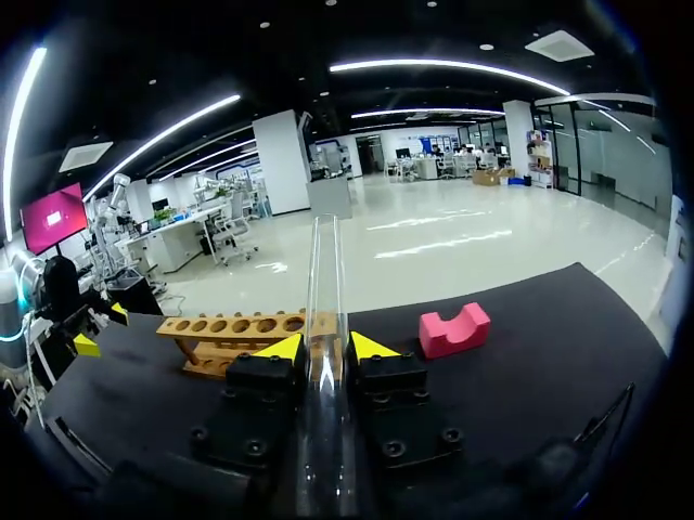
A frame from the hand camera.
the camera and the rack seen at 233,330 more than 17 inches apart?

no

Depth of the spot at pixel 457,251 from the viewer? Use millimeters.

2119 millimeters

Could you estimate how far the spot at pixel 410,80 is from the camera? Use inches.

134.2 inches

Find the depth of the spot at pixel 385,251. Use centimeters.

242.9 centimeters

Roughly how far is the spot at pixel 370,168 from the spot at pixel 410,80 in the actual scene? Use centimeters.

250.9 centimeters

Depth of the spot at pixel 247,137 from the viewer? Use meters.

4.984 meters

